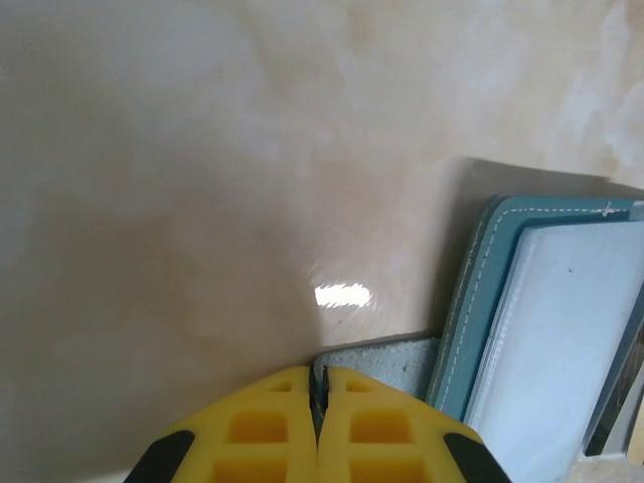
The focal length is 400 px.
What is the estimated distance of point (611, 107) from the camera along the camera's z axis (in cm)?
10.4

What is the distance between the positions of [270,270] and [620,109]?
10.4cm

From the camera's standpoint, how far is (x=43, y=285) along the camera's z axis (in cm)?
6.5

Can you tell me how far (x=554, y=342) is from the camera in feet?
0.359

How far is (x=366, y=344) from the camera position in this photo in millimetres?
98

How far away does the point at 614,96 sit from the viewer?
103 mm

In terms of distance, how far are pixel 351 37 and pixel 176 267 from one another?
5.2 centimetres

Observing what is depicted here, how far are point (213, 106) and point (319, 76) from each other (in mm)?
20

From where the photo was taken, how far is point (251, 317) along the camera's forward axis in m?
0.082

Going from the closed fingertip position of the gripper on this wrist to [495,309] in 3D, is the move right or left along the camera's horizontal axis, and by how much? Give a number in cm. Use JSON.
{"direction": "right", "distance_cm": 4.3}

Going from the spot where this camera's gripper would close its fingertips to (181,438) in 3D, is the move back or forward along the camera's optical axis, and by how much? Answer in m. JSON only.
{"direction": "back", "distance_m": 0.033}

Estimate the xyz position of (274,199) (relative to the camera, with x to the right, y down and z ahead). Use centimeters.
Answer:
(-0.8, -0.9, 7.6)

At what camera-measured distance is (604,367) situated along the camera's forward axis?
12.4cm

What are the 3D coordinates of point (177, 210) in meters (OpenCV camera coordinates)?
(-0.024, -0.006, 0.069)

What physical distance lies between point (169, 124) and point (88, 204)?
0.060ft

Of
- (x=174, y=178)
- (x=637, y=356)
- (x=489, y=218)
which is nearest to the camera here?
(x=174, y=178)

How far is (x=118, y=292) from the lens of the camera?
70 mm

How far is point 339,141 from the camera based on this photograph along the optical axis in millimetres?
77

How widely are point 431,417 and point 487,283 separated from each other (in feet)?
0.127

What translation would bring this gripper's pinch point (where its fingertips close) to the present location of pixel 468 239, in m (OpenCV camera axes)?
(0.038, -0.035, 0.006)

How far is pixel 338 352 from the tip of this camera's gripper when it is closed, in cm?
1.0

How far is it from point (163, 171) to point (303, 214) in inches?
1.07

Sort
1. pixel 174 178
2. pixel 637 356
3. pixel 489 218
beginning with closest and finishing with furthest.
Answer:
pixel 174 178 < pixel 489 218 < pixel 637 356

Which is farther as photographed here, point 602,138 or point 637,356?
point 637,356

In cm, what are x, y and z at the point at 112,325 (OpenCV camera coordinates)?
(-3.7, 1.5, 7.1)

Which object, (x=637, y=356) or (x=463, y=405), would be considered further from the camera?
(x=637, y=356)
